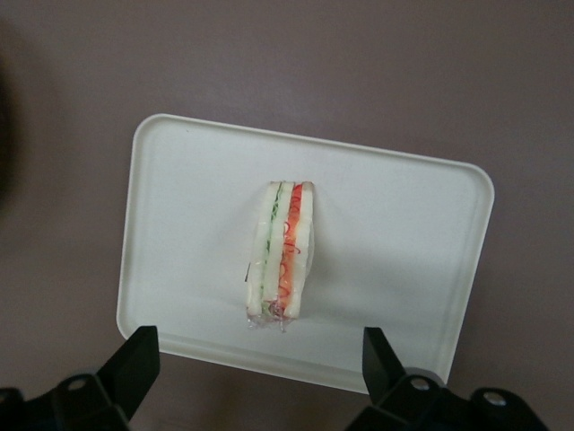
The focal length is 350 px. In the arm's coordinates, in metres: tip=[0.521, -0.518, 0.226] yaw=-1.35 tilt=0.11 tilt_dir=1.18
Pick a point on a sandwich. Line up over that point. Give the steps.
Sandwich: pixel (281, 253)
Spot straight below the gripper: (288, 263)
Gap right in the picture ≈ -0.007 m
Gap up in the picture ≈ 0.008 m
Picture right, in the arm's axes = (cos(yaw), sin(yaw)) = (cos(-1.35), sin(-1.35)) = (0.219, -0.976)
Picture up, in the arm's axes = (-sin(yaw), cos(yaw)) = (0.976, 0.219)
Move = gap right * picture right + gap up * picture up = -0.007 * (0.219, -0.976) + 0.008 * (0.976, 0.219) = (0.006, 0.009) m
Target = tip + move = (0.521, -0.518) + (0.006, 0.009) = (0.527, -0.509) m
Distance to move = sqrt(0.006^2 + 0.009^2) = 0.011 m
Lined up already (within 0.02 m)? 0.011 < 0.02, so yes
